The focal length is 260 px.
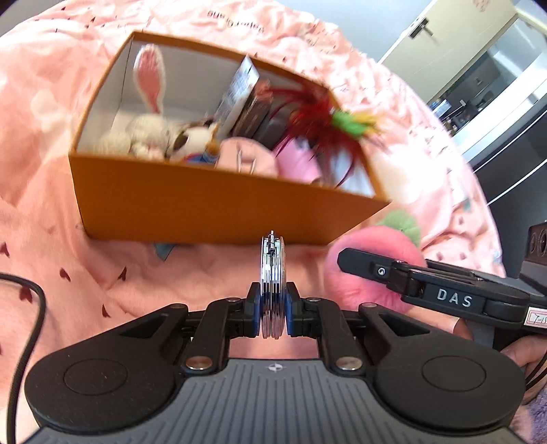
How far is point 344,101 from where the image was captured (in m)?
0.527

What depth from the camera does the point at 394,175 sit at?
0.373 meters

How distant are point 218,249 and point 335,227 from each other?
0.437ft

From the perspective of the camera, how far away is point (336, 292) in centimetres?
19.6

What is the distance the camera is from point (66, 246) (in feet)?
0.548

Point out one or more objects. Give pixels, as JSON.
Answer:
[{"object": "handle", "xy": [419, 28]}]

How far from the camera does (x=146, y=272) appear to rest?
211mm

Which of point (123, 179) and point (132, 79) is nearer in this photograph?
point (123, 179)

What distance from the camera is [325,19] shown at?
4.945 feet

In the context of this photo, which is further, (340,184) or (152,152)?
(340,184)

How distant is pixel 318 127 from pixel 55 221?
0.294m

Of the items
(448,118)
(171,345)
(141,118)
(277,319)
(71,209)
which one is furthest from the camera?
(448,118)

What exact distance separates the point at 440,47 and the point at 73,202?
2634mm

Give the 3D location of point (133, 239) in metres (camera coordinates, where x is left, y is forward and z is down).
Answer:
(0.129, 0.208, 0.011)

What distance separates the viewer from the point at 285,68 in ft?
0.990

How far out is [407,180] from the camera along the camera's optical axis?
36.5 cm

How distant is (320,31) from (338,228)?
0.903 meters

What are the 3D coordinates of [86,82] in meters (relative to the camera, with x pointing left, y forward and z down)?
(0.262, 0.239, -0.203)
